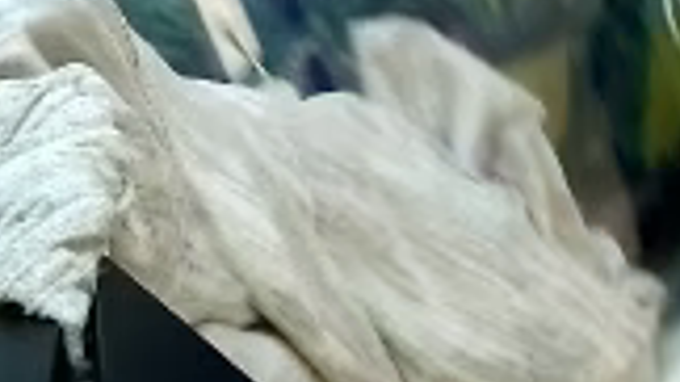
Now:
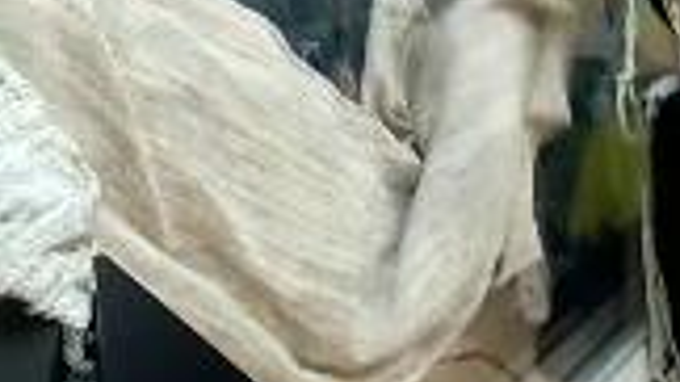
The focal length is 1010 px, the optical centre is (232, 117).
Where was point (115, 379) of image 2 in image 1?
on the gripper
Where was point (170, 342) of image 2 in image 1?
on the gripper
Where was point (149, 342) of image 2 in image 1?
on the gripper
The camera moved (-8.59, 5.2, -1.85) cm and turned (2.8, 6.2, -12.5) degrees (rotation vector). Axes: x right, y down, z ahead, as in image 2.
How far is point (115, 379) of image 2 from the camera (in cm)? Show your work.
Same point in image 1: it moves with the camera, so can't triangulate
Estimated depth ~ 11.8 cm
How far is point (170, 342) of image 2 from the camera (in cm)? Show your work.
Same point in image 1: it moves with the camera, so can't triangulate
Estimated depth ~ 12.7 cm
